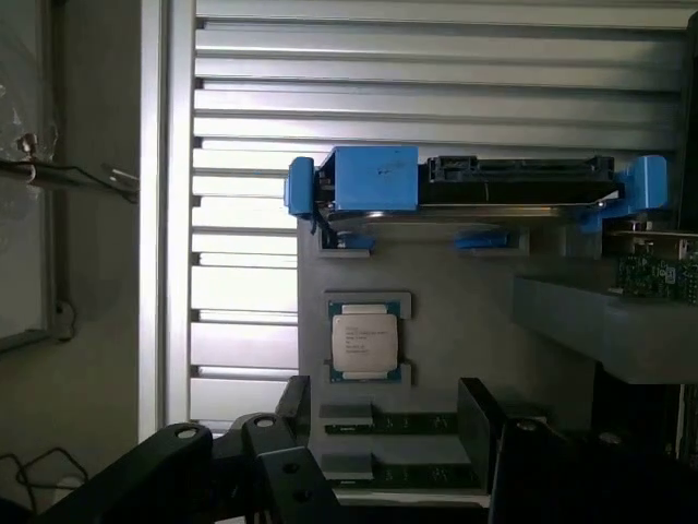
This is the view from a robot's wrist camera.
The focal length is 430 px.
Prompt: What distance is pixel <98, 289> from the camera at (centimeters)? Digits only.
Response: 113.4

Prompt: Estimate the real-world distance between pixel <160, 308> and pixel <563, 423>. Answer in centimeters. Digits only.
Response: 28.7

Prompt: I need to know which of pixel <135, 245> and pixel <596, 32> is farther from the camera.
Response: pixel <135, 245>

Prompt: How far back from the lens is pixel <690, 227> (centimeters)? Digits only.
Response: 27.0

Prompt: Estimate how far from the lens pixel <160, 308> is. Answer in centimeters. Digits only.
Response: 30.0

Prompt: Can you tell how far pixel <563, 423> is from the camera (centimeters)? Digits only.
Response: 28.8

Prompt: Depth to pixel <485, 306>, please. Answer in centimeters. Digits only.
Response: 28.7

